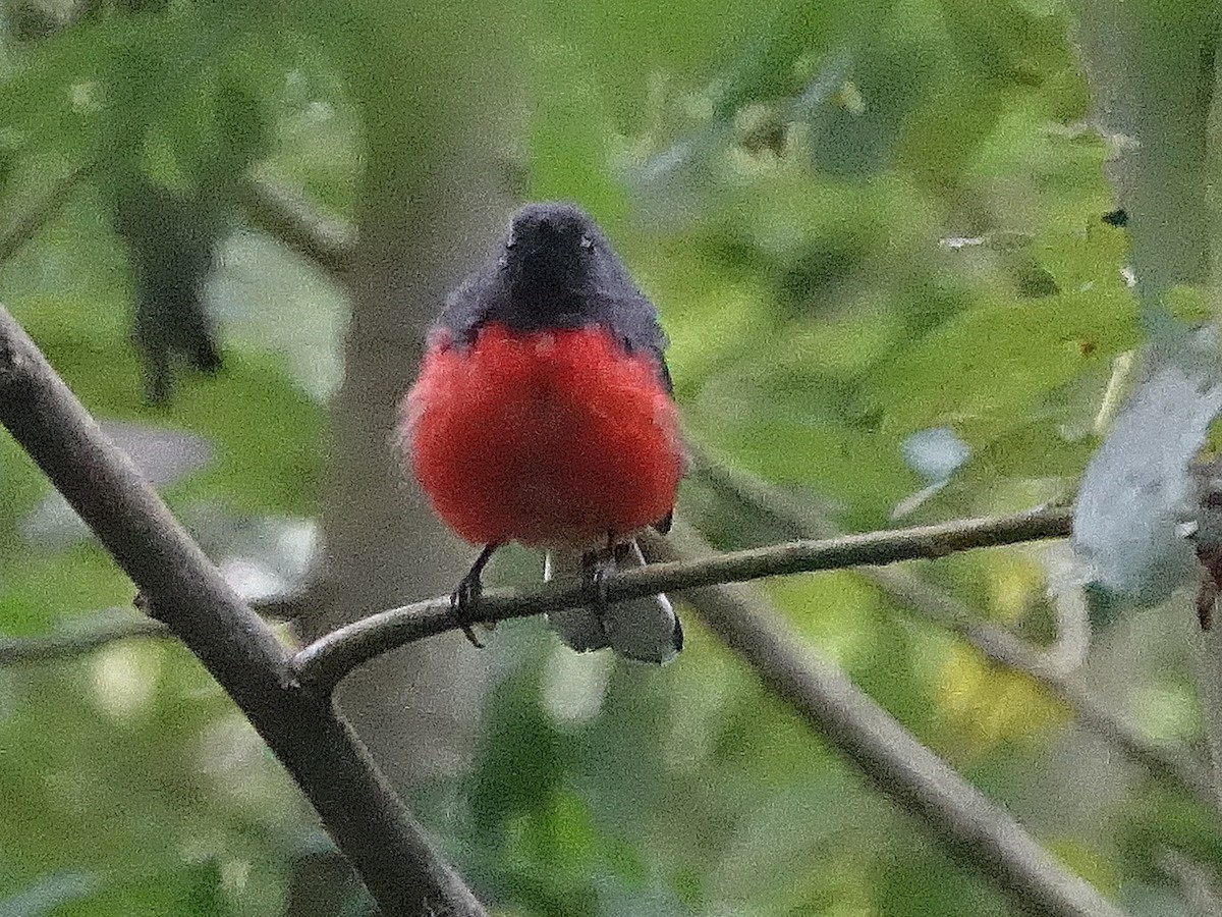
> From this vantage point, how far off is the twig at (665, 577)?
[A] 0.474 m [B] 0.248 m
A
> Can you estimate how far the point at (190, 202) is from the twig at (665, 577)?
[A] 0.092 m [B] 0.356 m [C] 0.181 m
C
> Is the point at (102, 482) more than 0.29 m from where the picture was taken?
[A] No [B] Yes
B
> Which one is farther, camera-wise: the point at (190, 202) or the point at (1211, 343)?
[A] the point at (1211, 343) [B] the point at (190, 202)
B
